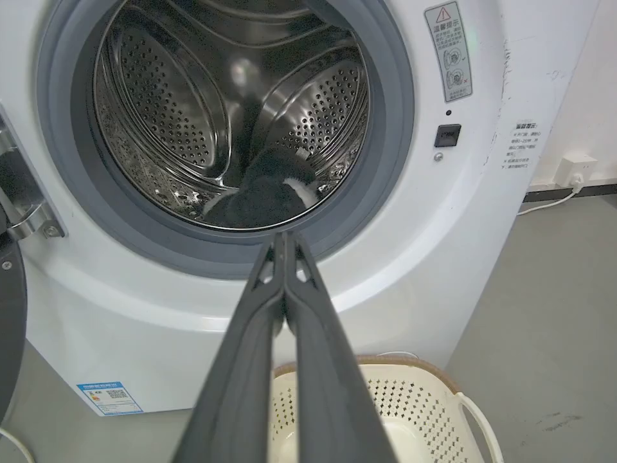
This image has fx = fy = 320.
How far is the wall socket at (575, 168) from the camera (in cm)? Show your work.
Real span ≈ 10.9 cm
Opposite edges: (568, 187), (582, 153)
Span in the image = sqrt((582 - 568)^2 + (187 - 153)^2) = 37 px
Depth = focal length * real span / span in the image = 320 * 10.9 / 37 = 94.3 cm
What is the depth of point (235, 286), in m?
0.398
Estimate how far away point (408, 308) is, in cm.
42.1
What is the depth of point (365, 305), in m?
0.409
